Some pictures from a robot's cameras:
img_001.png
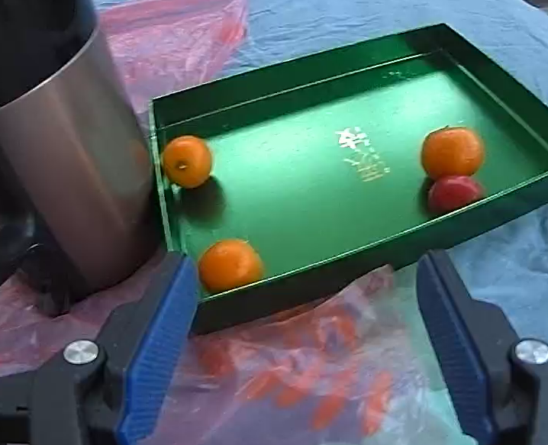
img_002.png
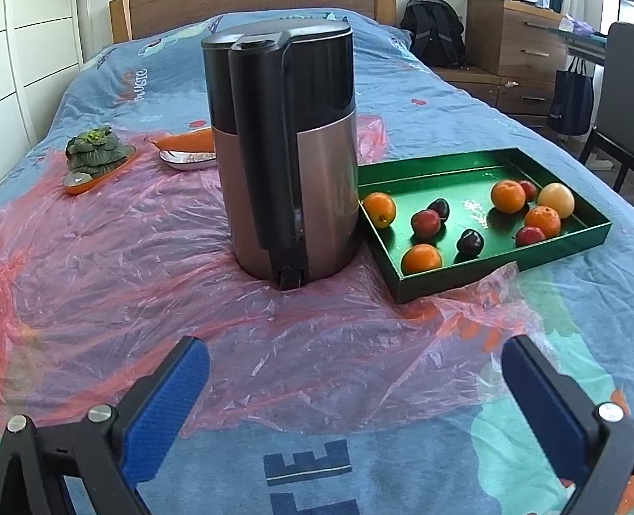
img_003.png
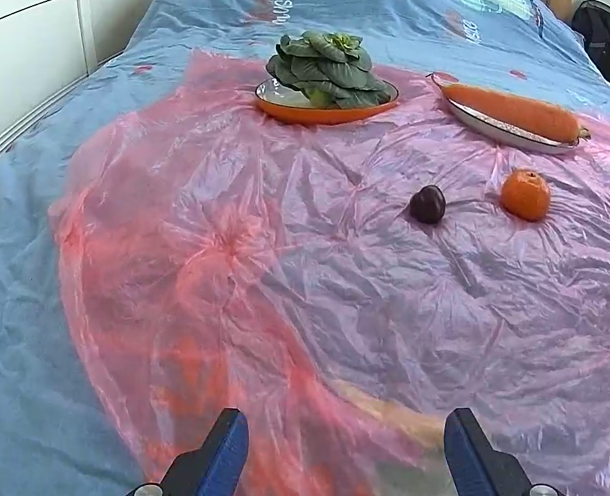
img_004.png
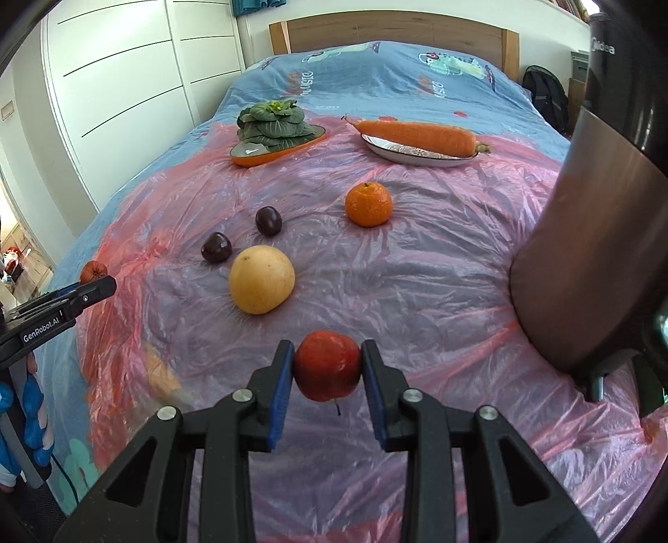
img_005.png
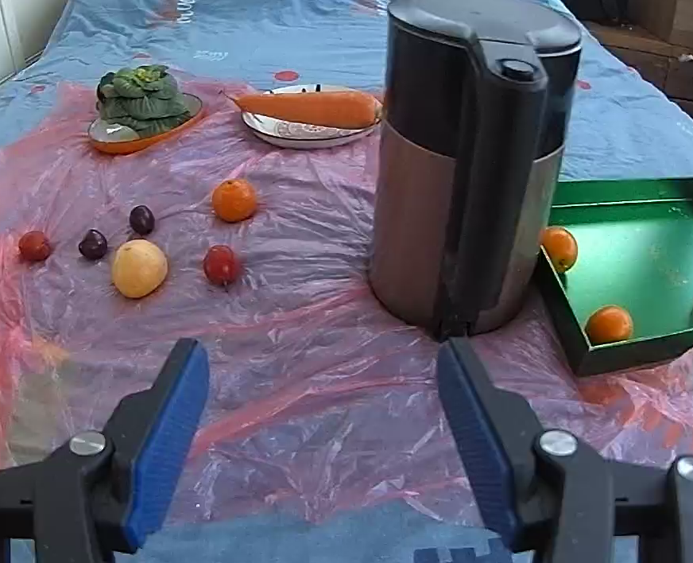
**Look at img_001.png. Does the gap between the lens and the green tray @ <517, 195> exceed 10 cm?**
yep

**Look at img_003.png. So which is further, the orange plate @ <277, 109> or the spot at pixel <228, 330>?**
The orange plate @ <277, 109>.

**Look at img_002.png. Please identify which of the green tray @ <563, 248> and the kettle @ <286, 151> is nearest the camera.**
The nearer one is the kettle.

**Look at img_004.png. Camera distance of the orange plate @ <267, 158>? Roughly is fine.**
34 cm, roughly.

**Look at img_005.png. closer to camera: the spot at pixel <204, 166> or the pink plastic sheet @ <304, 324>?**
The pink plastic sheet @ <304, 324> is closer.

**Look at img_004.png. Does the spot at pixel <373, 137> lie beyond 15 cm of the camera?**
yep

